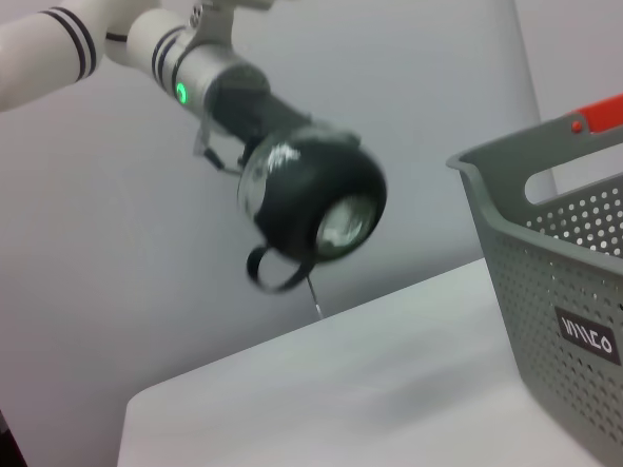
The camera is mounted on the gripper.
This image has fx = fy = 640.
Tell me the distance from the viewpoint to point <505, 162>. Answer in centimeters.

51.2cm

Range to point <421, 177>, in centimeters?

83.5cm

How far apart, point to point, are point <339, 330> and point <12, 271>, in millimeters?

388mm

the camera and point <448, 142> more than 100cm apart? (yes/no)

no

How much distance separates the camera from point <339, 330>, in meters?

0.747m

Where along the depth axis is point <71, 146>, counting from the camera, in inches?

29.6in

